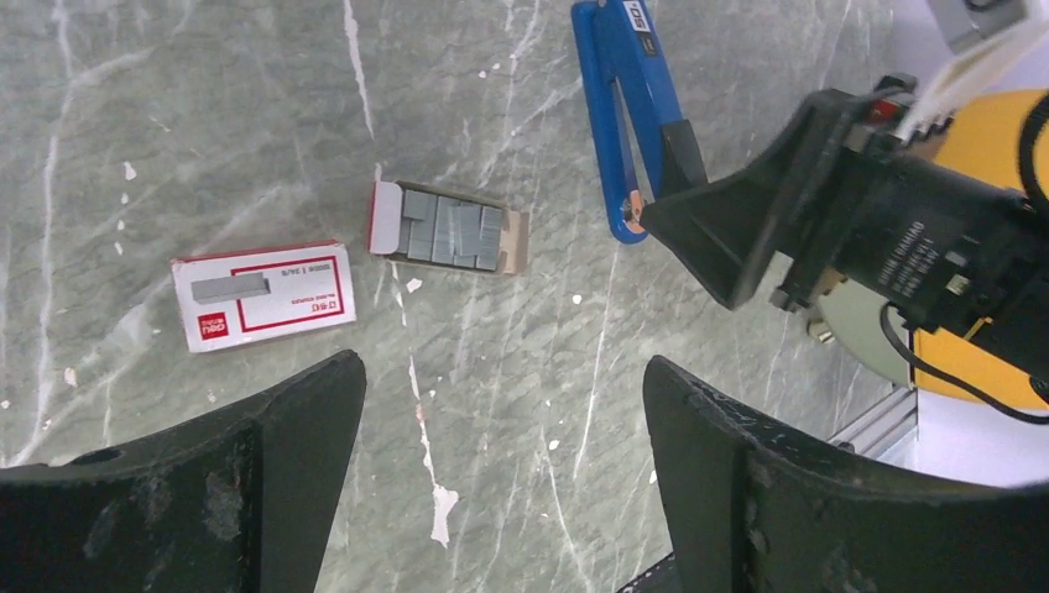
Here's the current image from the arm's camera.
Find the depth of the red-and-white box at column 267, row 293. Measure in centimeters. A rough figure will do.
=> 23
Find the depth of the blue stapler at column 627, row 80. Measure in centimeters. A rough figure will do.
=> 31
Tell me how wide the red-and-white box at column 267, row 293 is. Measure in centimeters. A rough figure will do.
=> 4
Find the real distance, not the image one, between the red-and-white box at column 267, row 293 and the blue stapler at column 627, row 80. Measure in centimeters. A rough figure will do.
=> 23
